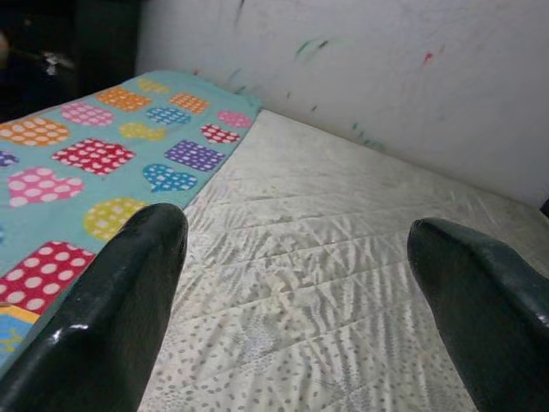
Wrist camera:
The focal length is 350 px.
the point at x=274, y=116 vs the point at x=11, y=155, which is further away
The point at x=274, y=116 is more distant.
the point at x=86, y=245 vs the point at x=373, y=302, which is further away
The point at x=373, y=302 is more distant.
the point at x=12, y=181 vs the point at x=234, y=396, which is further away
The point at x=12, y=181 is more distant.
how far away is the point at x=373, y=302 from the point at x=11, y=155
0.747 metres or so.
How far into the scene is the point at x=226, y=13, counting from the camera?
1.259 metres or so.
